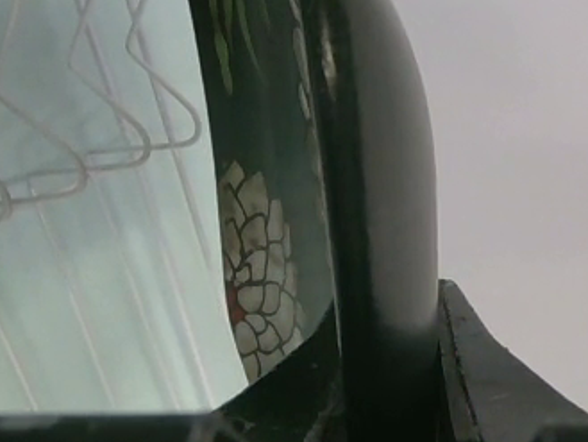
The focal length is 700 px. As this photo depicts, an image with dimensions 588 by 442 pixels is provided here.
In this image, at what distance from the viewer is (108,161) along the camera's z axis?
359 millimetres

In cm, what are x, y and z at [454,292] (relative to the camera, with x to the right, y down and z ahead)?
(3.0, 1.4, 13.0)

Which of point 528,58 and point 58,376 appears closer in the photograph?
point 58,376

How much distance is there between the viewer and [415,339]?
10.5 centimetres

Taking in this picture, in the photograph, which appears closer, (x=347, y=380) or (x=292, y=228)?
(x=347, y=380)

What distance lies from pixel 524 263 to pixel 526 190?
0.052 metres

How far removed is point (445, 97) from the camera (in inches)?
18.15

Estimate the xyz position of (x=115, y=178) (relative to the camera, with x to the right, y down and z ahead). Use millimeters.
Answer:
(-86, -21, 363)

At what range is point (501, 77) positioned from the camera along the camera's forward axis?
427mm

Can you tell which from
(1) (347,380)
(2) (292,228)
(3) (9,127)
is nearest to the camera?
(1) (347,380)

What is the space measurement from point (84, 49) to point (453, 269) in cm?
28.5

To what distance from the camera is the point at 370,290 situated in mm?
99

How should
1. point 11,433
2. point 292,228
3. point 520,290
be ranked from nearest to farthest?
point 11,433 → point 292,228 → point 520,290

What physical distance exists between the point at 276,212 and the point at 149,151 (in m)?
0.208

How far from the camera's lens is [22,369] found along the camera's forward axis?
13.37 inches

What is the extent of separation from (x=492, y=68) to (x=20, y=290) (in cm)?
29.3

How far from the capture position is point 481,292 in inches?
19.14

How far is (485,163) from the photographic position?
45.3 cm

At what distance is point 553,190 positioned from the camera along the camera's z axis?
0.424 m

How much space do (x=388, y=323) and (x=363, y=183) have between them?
0.068ft

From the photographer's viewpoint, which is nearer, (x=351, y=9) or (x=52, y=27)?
(x=351, y=9)

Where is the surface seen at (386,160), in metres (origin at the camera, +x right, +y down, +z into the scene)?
(0.014, -0.009, 0.103)

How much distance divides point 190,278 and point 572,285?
0.781 feet
